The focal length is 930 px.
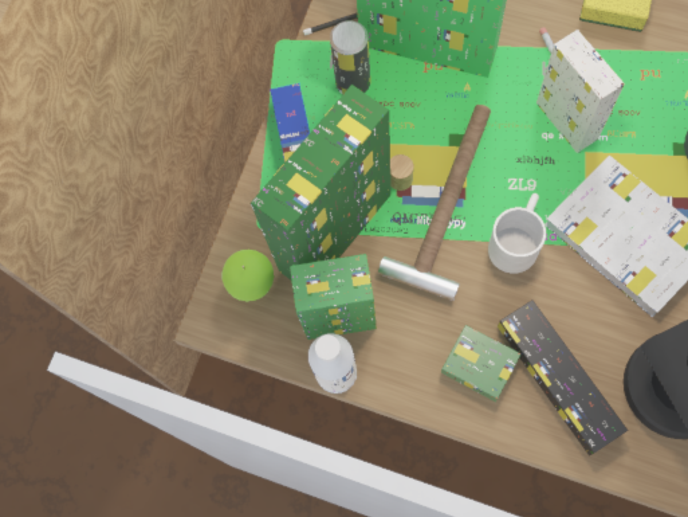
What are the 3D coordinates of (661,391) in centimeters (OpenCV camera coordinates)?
(39.8, 16.6, 117.6)

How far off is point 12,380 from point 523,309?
132.6cm

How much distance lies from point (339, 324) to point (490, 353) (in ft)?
0.666

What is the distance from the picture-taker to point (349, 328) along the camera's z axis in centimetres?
125.8

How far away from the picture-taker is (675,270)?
126.0 cm

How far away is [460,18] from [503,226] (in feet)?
0.952

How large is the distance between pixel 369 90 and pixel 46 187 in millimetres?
502

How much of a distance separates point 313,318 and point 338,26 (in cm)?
40.9

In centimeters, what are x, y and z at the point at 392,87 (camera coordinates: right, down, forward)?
(7.2, -25.5, 139.4)

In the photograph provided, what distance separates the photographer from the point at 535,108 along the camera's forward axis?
53.97 inches

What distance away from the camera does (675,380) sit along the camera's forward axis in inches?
43.25

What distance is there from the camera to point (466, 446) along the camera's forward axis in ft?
6.565

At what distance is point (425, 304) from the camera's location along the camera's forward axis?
4.242 ft

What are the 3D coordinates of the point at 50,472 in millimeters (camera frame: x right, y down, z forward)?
(-645, 469, 2033)

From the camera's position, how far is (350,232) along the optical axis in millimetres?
1283

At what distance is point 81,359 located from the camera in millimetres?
2105

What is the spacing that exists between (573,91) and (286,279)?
46.7 centimetres

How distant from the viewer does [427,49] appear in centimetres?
136.4
